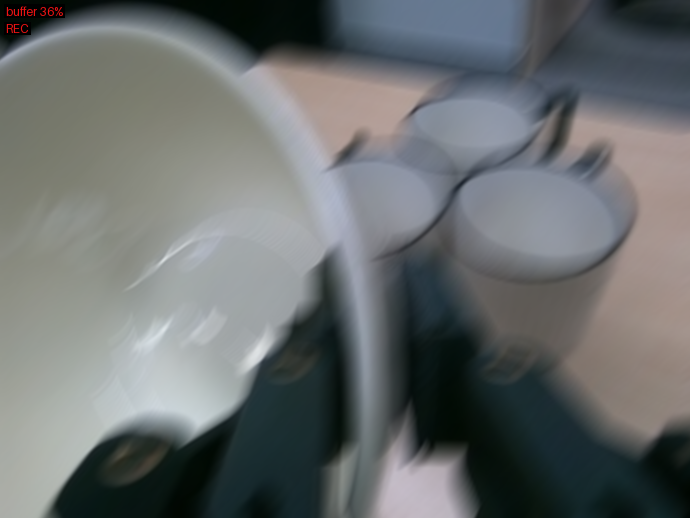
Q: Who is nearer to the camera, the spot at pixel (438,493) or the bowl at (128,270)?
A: bowl at (128,270)
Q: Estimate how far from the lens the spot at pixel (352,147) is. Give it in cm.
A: 32.9
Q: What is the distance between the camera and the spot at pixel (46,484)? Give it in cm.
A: 13.1
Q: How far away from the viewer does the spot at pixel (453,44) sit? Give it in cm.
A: 157.8
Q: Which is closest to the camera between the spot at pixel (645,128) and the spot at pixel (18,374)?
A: spot at pixel (18,374)
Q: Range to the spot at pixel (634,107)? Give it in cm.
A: 133.8
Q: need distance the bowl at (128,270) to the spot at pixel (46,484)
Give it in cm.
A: 6.8
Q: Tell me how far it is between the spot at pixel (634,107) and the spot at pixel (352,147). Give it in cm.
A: 134.6
